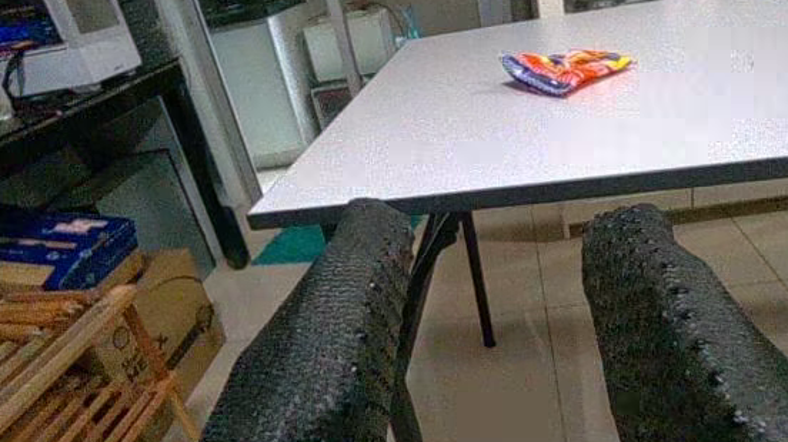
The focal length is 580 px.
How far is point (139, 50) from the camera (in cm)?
136.8
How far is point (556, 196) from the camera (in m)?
0.446
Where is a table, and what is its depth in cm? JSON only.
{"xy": [743, 89], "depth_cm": 53.6}
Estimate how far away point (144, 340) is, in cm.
90.3
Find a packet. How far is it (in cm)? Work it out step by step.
Position in the image: (563, 67)
Edge pixels: (509, 76), (625, 70)
Span in the image = √((625 - 509)² + (76 - 70)²) = 116 px
True span ≈ 13.0 cm
Distance from the camera = focal length · true span / span in the image = 580 · 13.0 / 116 = 65.0 cm
